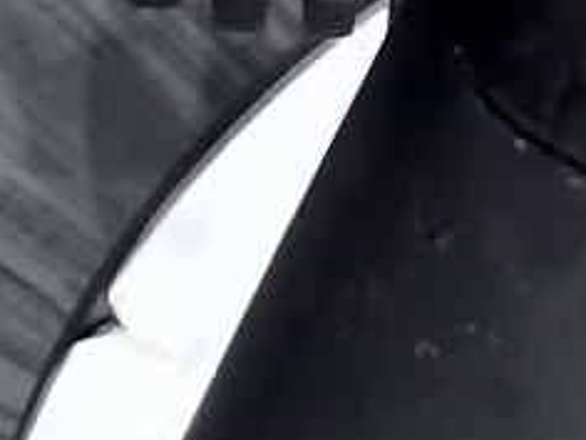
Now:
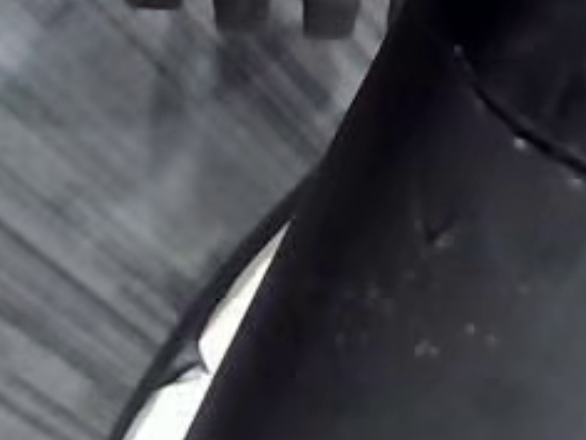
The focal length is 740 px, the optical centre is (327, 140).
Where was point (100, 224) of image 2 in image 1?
[37, 220]
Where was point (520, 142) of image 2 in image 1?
on the gripper
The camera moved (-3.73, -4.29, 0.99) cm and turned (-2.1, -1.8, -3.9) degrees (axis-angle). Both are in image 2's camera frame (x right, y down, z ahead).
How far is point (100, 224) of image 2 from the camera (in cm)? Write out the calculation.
Match in image 1: (37, 220)
Lens distortion: small
Corrected for the turn = (37, 220) rotated by (2.1, 1.8, 3.9) degrees = (60, 173)
Disparity in y = 173 − 224 = -51 px
Pixels from centre = 173 − 140 = 33 px
Depth = (focal length × move down − pixels from centre × move ahead) / disparity = (740 × (-4.29) − 33 × 0.99) / (-51) = (-3174.6 − 32.67) / (-51) = -3207.27 / (-51) = 62.9 cm
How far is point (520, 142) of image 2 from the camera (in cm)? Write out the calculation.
Match in image 1: it moves with the camera, so can't triangulate
Estimated depth ≈ 5.8 cm
